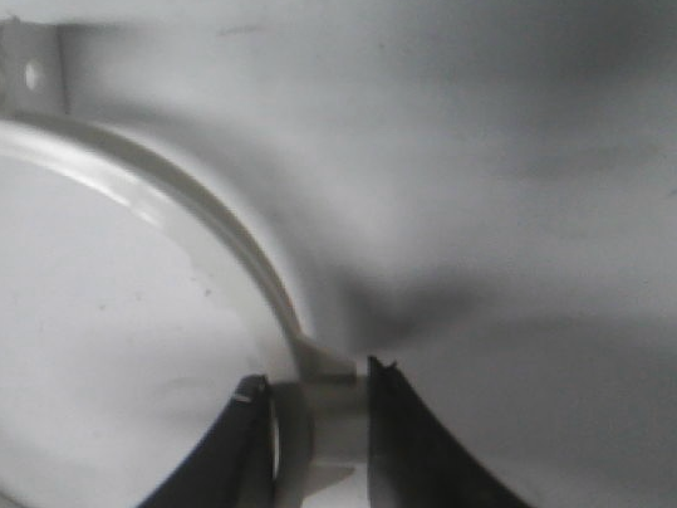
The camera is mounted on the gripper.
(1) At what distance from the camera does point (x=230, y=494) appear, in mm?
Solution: 76
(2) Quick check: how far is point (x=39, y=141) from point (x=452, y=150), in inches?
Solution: 3.1
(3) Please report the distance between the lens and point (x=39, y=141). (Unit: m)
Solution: 0.100
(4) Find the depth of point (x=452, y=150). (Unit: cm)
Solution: 13.0
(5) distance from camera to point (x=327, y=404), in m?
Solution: 0.113
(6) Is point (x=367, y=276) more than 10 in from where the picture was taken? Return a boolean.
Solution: false
